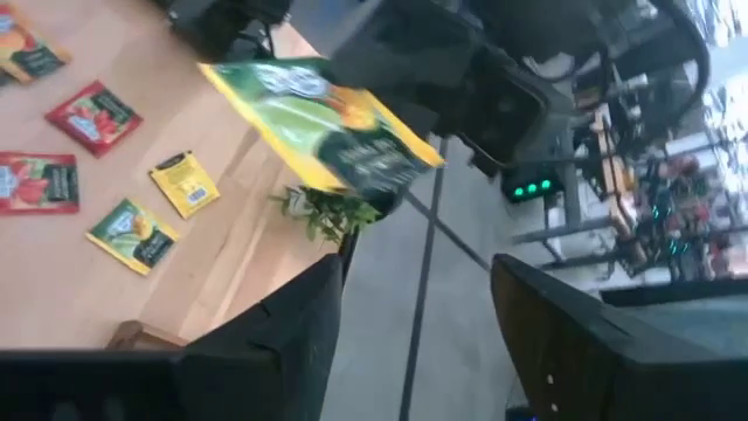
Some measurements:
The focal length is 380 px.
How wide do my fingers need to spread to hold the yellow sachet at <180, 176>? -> Roughly 6cm
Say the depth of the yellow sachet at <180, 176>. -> Roughly 50cm
